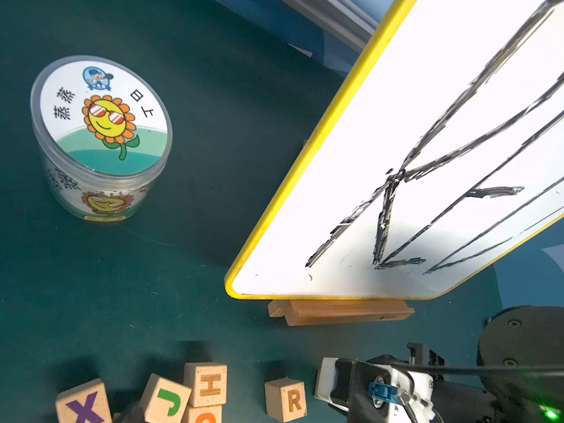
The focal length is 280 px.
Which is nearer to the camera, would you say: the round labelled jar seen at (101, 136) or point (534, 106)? the round labelled jar seen at (101, 136)
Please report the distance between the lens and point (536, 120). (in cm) about 21 cm
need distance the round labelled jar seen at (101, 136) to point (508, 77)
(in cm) about 23 cm
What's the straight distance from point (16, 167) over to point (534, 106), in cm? about 36 cm
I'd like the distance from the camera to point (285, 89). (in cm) about 43 cm
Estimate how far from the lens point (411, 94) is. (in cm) about 15 cm
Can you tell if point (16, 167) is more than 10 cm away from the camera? yes
